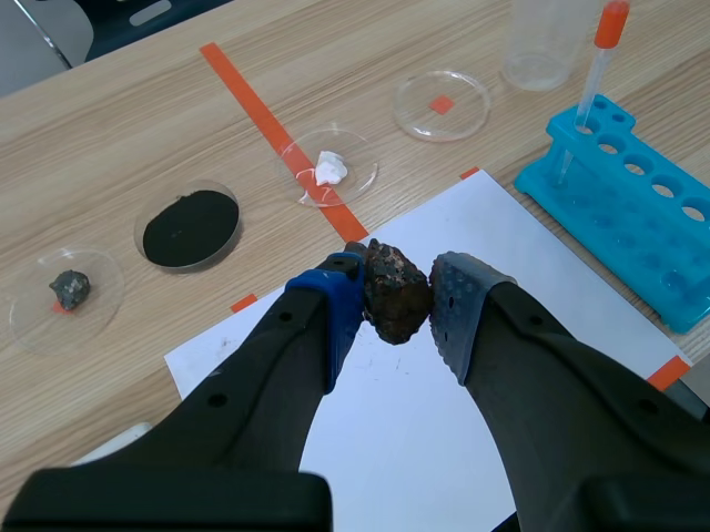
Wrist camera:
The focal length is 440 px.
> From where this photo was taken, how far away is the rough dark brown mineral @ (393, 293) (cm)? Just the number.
12.9
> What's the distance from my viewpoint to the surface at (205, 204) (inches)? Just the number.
14.7
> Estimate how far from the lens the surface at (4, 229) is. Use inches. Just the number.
14.9
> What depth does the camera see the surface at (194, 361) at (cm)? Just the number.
30.9
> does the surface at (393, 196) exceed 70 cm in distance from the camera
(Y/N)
N
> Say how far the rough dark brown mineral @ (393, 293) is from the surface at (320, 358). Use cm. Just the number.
3.1
